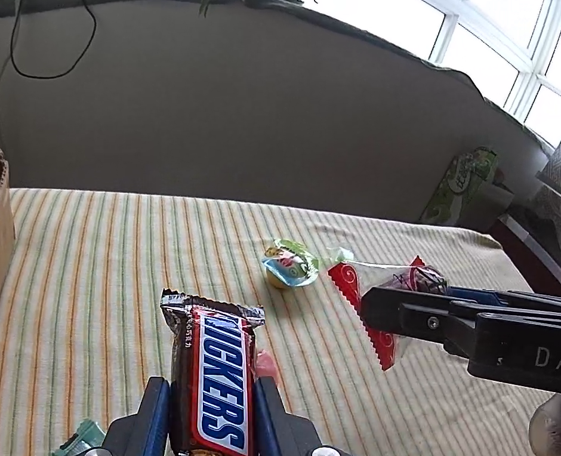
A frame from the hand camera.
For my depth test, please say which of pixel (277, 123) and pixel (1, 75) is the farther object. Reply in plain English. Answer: Between pixel (277, 123) and pixel (1, 75), the object deeper in the scene is pixel (277, 123).
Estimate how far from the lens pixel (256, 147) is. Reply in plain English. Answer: From where the picture was taken, pixel (256, 147) is about 719 millimeters away.
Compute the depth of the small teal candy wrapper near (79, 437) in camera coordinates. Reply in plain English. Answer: Seen from the camera, the small teal candy wrapper near (79, 437) lies at a depth of 121 millimeters.
